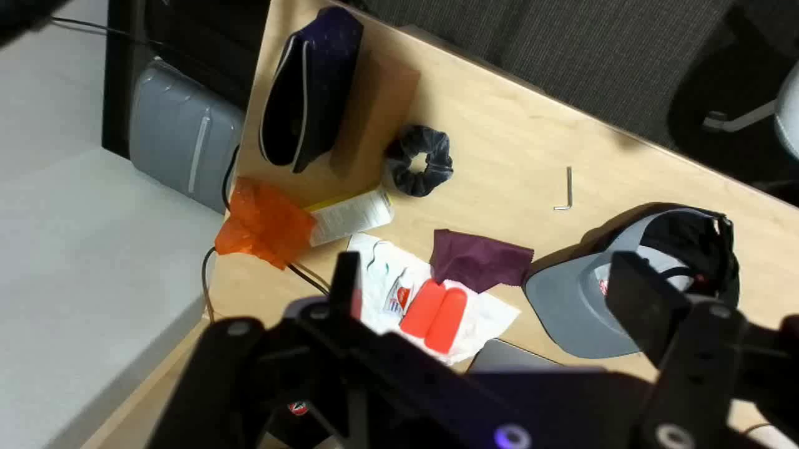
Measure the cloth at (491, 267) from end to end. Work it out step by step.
Real size ~ 13.6 cm
Endpoints: (433, 252), (526, 276)
Size in the image = sqrt((526 - 433)**2 + (276 - 252)**2) = 96 px
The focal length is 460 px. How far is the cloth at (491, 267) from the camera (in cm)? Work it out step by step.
Distance = focal length * real size / size in the image = 460 * 13.6 / 96 = 65.2 cm
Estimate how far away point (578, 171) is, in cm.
57.7
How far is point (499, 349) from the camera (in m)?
0.718
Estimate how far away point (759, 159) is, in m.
1.209
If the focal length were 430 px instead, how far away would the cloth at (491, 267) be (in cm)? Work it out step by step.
Distance = focal length * real size / size in the image = 430 * 13.6 / 96 = 60.9 cm
